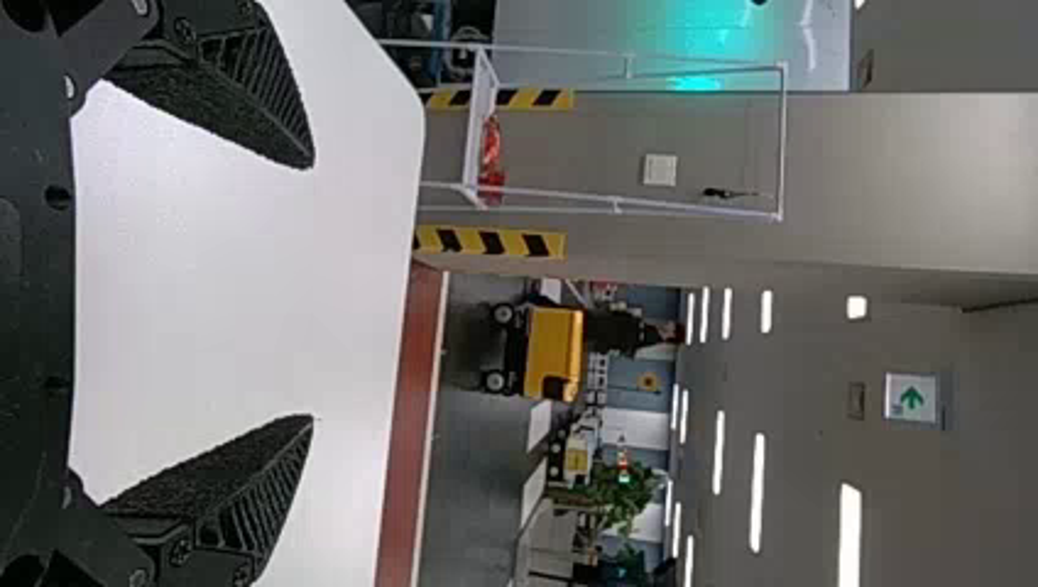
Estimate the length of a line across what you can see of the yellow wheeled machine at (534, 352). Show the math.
True size ≈ 67.7 cm
Endpoints: (530, 395), (540, 310)
Apparent size = √((540 − 530)² + (395 − 310)²) = 86 px
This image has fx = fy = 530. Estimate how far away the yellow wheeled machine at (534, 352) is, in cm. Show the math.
Distance from the camera = focal length × true size ÷ apparent size = 530 × 67.7 ÷ 86 = 417.2 cm
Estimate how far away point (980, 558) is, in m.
2.356
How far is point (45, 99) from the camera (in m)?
0.096
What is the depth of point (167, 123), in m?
0.301
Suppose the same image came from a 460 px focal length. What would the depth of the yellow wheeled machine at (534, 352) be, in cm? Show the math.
Distance from the camera = focal length × true size ÷ apparent size = 460 × 67.7 ÷ 86 = 362.1 cm
